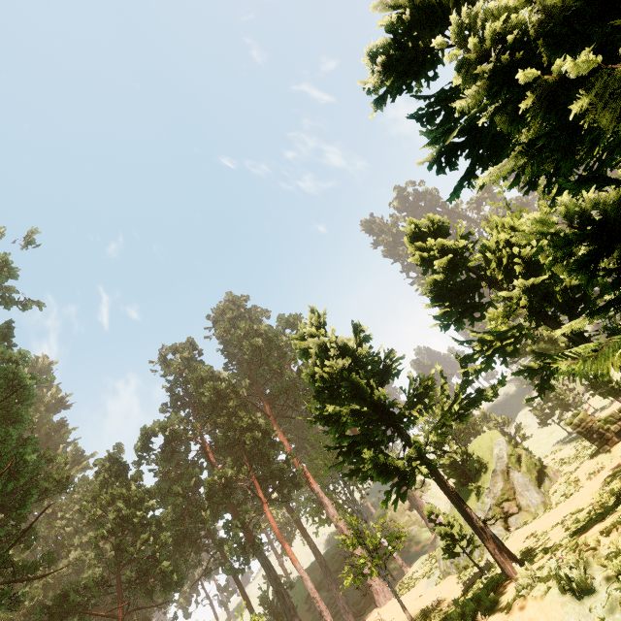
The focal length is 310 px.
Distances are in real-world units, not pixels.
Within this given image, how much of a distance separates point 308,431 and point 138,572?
1241 inches

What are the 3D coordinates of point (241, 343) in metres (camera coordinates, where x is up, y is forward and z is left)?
(-4.54, 43.38, 9.69)

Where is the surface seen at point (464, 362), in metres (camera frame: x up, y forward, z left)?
(-1.53, 9.17, -4.54)

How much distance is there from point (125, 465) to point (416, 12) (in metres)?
36.7

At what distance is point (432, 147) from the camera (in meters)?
3.69

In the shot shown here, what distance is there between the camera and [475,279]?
10359mm

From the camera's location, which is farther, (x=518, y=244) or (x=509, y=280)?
(x=509, y=280)

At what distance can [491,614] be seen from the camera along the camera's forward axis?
277 inches

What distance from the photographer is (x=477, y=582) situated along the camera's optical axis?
48.9 feet

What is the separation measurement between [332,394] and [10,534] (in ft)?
84.7

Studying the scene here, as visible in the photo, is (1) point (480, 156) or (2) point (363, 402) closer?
(1) point (480, 156)

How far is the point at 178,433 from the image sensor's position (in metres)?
32.6

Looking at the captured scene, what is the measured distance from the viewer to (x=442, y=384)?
32.6 ft

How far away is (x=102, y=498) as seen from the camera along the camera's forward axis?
26.2 meters

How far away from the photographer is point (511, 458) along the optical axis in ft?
68.7

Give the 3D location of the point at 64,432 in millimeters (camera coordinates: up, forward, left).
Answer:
(-21264, 54219, 42951)

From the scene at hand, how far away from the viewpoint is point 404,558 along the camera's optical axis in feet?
144

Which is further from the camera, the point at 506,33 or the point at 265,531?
the point at 265,531

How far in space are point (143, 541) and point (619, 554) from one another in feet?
91.9

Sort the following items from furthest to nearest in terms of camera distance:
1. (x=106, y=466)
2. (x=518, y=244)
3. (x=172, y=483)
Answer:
(x=172, y=483), (x=106, y=466), (x=518, y=244)

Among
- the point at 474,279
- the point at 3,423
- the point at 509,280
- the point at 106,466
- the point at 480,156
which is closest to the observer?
the point at 480,156

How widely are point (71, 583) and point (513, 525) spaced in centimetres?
2989

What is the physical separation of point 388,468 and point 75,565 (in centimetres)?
4711
